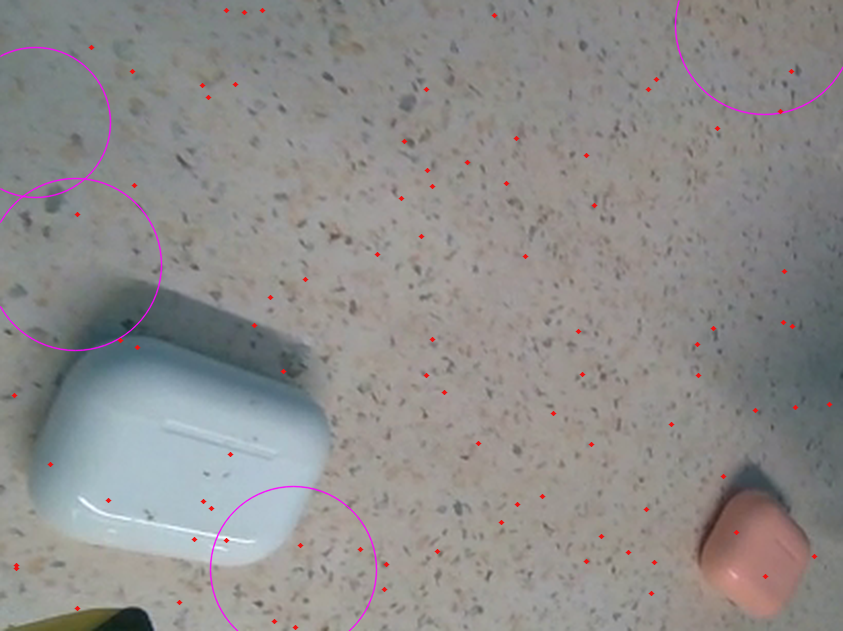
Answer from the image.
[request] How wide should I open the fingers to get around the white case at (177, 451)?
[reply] 5.7 cm
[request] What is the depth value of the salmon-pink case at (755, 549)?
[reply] 32.4 cm
